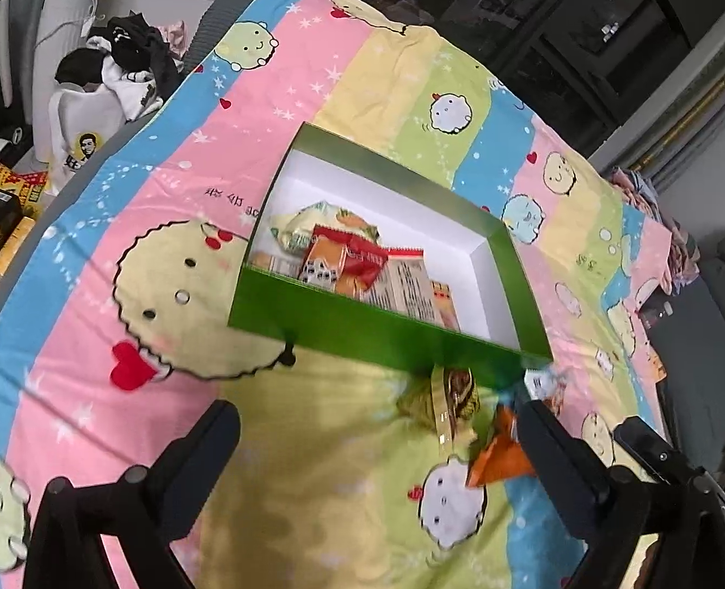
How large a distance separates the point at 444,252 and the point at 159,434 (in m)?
0.36

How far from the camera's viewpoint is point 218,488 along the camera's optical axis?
0.16 meters

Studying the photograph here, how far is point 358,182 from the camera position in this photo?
0.35 m

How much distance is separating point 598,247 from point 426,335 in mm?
634

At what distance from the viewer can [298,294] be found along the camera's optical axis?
192 mm

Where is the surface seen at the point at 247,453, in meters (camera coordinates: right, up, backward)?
(-0.071, -0.096, -0.179)

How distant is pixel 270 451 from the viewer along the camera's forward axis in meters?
0.19

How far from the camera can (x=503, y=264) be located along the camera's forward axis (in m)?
0.37

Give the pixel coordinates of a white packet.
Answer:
[542,382]

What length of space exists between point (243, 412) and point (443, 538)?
17.0 cm

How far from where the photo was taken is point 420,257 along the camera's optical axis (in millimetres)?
308

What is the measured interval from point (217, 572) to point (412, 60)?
614mm

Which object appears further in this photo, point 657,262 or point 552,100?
point 552,100

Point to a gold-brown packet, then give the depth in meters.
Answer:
(446, 399), 0.214 meters

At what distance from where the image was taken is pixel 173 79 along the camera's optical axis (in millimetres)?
324

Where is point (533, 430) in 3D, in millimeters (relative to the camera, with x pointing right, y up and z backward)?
(54, -43, -90)

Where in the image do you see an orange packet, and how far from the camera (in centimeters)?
(498,453), 22.7 centimeters

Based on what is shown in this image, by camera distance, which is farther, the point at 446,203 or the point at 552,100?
the point at 552,100

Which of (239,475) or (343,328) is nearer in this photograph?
(239,475)

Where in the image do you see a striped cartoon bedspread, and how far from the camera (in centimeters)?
(284, 525), 16.1 centimeters

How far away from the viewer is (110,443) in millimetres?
131
